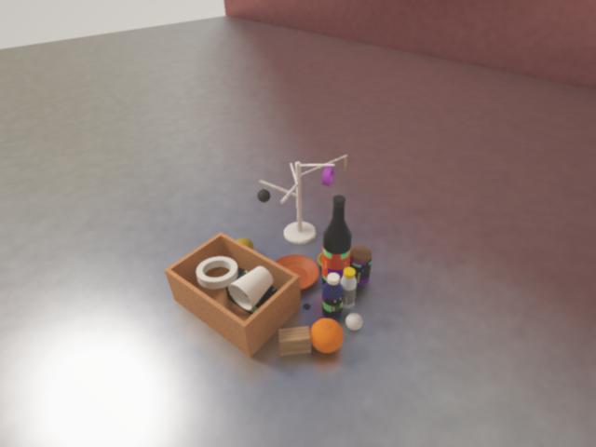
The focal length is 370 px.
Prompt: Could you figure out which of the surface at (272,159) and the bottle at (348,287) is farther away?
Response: the surface at (272,159)

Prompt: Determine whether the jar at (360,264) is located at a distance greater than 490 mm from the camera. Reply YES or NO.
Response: YES

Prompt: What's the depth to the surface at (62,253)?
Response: 1230 mm

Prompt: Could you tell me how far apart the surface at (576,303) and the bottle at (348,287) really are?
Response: 632 mm

